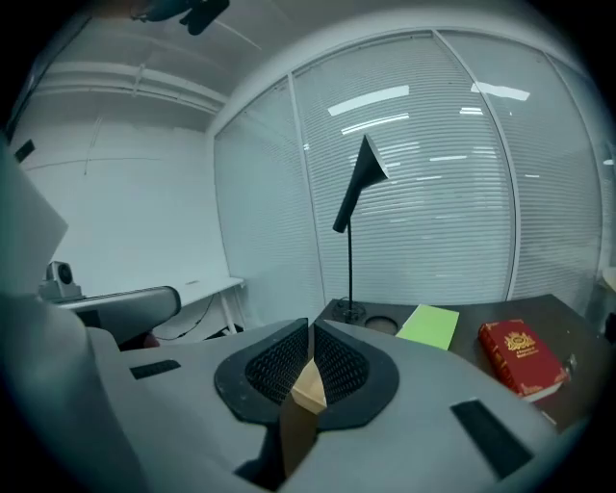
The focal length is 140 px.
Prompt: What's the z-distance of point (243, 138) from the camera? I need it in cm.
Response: 98.9 centimetres

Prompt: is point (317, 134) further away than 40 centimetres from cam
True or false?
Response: True

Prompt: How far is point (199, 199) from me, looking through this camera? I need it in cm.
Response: 124.2 centimetres

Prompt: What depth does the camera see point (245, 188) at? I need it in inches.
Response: 41.7 inches

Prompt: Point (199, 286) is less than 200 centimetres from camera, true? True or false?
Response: True

